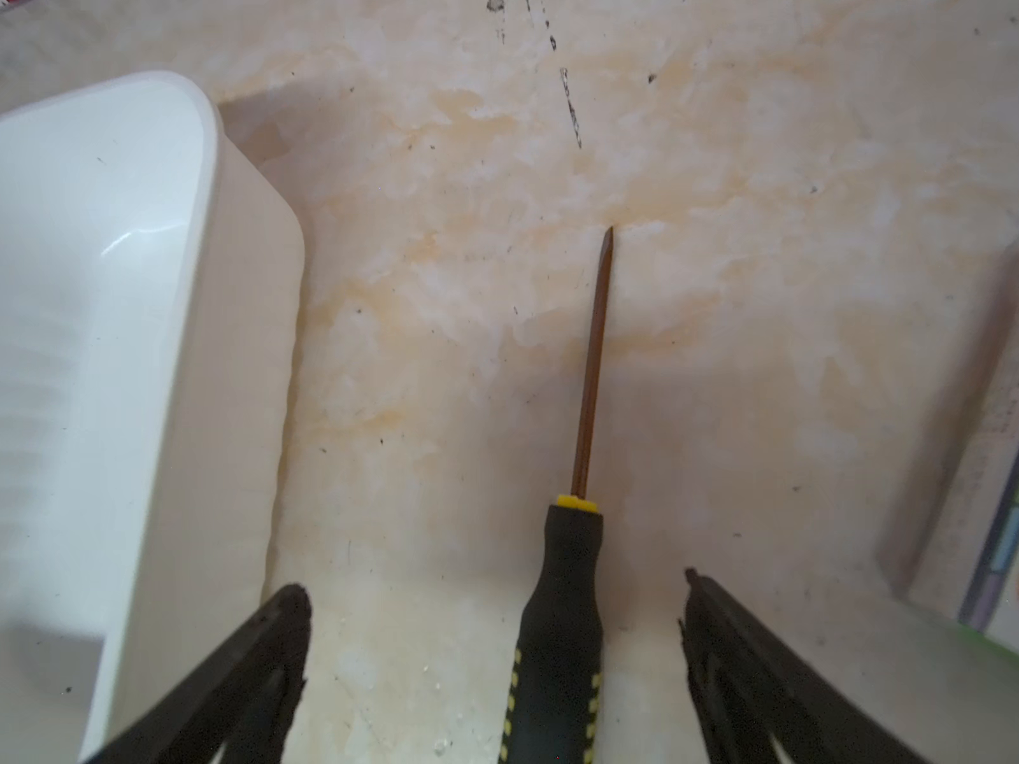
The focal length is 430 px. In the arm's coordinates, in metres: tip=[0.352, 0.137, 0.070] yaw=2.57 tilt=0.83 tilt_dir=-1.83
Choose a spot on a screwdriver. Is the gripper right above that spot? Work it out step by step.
Screwdriver: at (562, 619)
Spot straight below the gripper: (535, 587)
Error right in the image ≈ 0.008 m
Error up in the image ≈ -0.008 m
Image right, in the arm's axes = (cos(yaw), sin(yaw)) = (cos(2.57), sin(2.57)) = (-0.841, 0.541)
Image up, in the arm's axes = (-sin(yaw), cos(yaw)) = (-0.541, -0.841)
Move = error right × image right + error up × image up = 0.008 × (-0.841, 0.541) + (-0.008) × (-0.541, -0.841) = (-0.002, 0.011) m
Target = tip + move = (0.352, 0.137) + (-0.002, 0.011) = (0.350, 0.148) m
Distance to move = √((-0.002)² + 0.011²) = 0.011 m
Lined up (within 0.02 m)? 0.011 < 0.02, so yes
